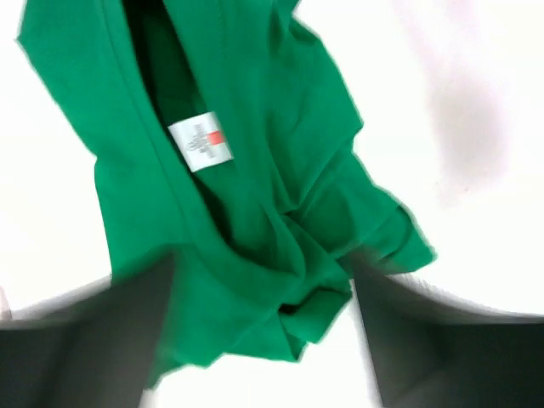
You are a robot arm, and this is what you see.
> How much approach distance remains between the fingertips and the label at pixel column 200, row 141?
roughly 7.2 centimetres
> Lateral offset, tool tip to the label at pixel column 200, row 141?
3.7 centimetres to the left
